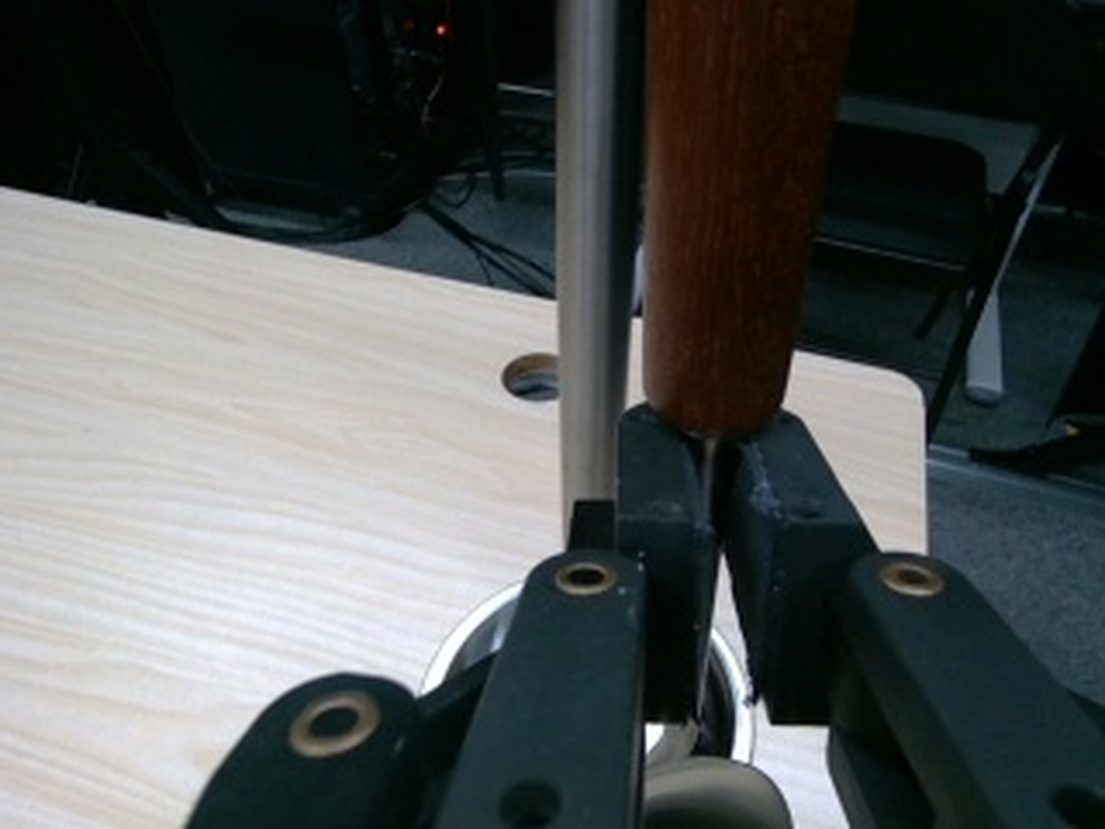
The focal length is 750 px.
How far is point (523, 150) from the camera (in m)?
2.038
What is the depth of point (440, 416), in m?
0.464
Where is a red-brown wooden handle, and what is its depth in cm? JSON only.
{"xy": [747, 56], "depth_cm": 6.8}
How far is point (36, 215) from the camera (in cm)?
60.3
